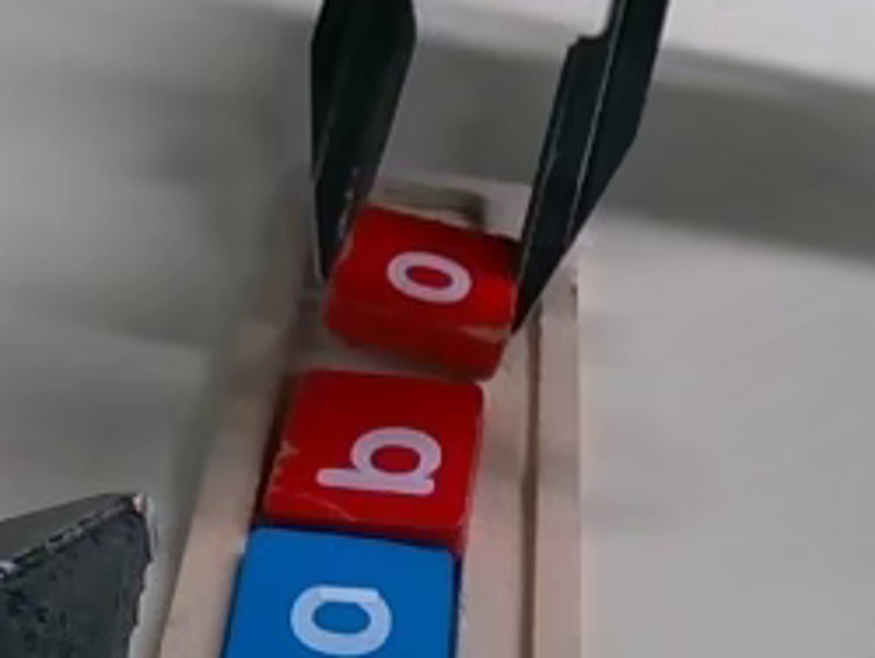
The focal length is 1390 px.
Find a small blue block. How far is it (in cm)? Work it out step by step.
Location: (344, 624)
Edges: (231, 613), (453, 637)
Apparent size = √((453 - 231)² + (637 - 613)²) = 223 px
Physical size ≈ 3.2 cm
Depth = focal length · physical size / apparent size = 1390 · 3.2 / 223 = 19.9 cm
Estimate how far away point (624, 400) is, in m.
0.252
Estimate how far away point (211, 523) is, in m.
0.213
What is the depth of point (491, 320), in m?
0.232
